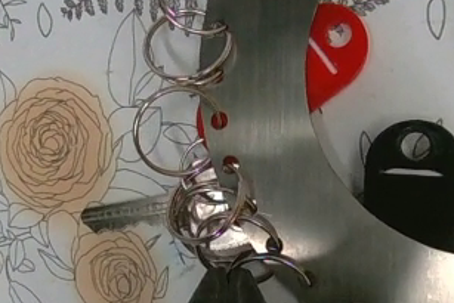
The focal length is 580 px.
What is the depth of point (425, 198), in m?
0.13
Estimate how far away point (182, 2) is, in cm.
15.2
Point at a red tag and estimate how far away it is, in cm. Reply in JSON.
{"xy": [337, 53], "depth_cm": 14.0}
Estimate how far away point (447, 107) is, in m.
0.14
